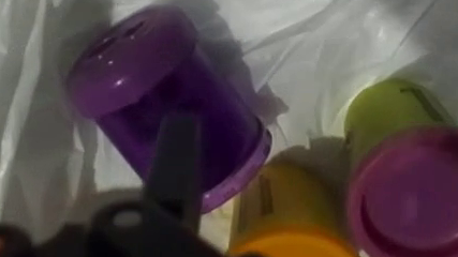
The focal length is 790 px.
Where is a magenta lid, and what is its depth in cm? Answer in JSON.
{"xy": [429, 201], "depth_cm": 24.4}
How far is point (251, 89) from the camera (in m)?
0.276
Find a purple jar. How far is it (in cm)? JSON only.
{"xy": [177, 93], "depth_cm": 24.3}
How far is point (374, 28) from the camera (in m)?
0.275
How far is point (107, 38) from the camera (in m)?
0.253
